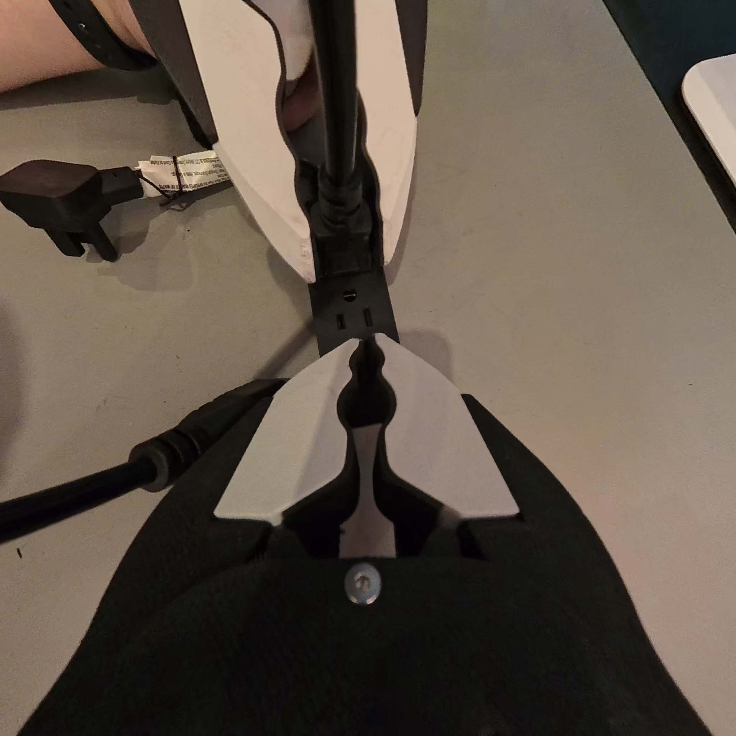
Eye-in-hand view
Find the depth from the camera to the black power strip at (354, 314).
14.7 cm
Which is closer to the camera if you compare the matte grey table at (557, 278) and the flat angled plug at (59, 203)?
the flat angled plug
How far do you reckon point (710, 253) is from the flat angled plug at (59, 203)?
34.3 cm
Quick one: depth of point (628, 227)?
18.5 cm
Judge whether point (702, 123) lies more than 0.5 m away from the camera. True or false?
false
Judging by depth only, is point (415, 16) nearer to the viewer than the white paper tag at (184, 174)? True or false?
true
